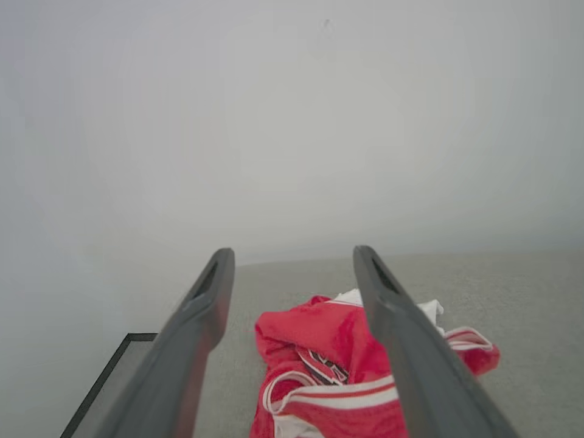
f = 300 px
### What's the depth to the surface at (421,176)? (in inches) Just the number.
21.0

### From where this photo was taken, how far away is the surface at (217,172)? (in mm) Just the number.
580

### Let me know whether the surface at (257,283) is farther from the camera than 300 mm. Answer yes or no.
yes

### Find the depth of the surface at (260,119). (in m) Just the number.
0.520

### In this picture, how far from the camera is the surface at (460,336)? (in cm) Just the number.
23.4

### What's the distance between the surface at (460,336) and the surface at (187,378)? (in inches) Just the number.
9.3

